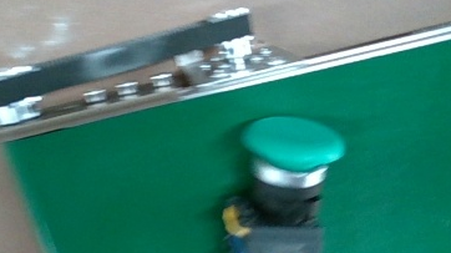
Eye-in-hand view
What distance is the green-capped button from the camera at?

198 millimetres

What does the green-capped button measure lengthwise?

43 millimetres

